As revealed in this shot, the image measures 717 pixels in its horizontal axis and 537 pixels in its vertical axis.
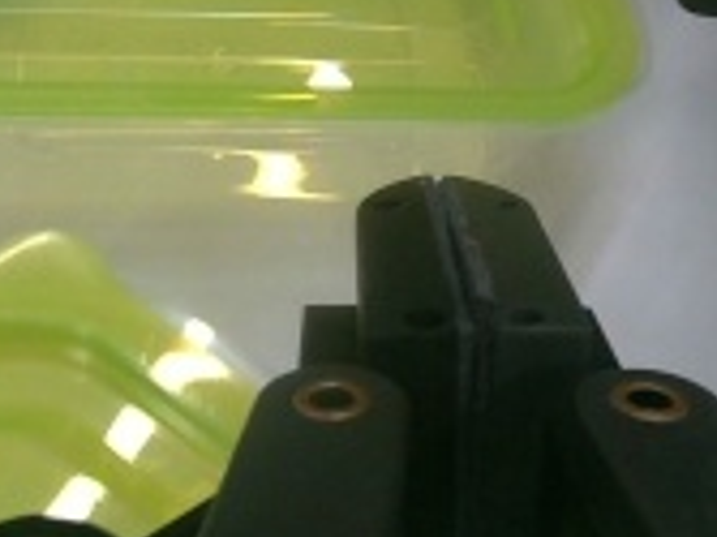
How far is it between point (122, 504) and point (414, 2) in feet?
0.488

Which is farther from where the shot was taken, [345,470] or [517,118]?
[517,118]

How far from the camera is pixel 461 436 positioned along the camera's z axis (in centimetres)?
8.6

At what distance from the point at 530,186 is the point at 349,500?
165 millimetres

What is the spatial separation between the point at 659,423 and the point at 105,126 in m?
0.113

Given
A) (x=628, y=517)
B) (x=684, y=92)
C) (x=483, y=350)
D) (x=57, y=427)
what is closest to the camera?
(x=628, y=517)

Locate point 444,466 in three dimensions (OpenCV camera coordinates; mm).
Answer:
(8, 18, 87)

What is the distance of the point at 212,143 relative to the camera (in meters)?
0.213

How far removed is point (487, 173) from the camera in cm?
22.2

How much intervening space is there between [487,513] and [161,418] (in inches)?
3.58

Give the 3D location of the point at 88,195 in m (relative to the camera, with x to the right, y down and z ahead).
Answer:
(-0.058, -0.016, 0.202)

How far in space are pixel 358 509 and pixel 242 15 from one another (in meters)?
0.189

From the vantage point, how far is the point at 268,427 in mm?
76

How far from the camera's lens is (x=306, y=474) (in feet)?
0.230

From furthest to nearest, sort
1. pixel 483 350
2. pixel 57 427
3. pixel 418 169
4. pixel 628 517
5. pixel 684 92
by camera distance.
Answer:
1. pixel 684 92
2. pixel 418 169
3. pixel 57 427
4. pixel 483 350
5. pixel 628 517

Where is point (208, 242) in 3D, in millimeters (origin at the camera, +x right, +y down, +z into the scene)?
(-32, -5, 201)

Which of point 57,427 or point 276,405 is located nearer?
point 276,405

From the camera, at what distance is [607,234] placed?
0.720ft

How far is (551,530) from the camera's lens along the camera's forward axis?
0.277 feet

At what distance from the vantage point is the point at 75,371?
16.7 centimetres

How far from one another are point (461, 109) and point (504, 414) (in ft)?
0.306

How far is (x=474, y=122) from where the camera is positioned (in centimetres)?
16.9

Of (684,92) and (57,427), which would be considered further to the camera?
(684,92)
